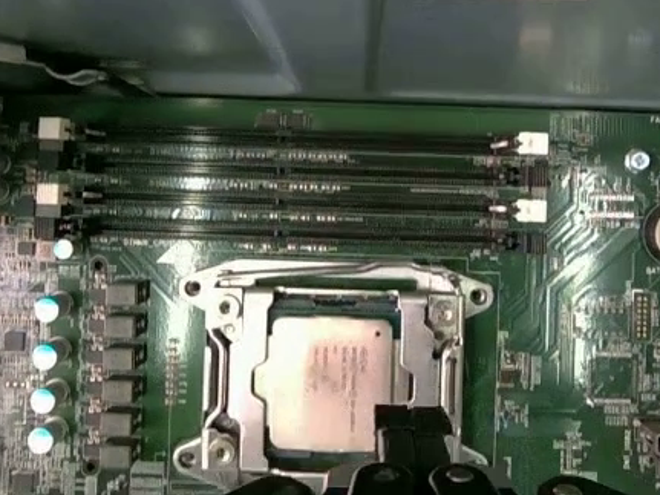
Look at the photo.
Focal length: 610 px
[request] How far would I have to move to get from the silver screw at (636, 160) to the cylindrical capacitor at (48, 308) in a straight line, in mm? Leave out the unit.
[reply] 197
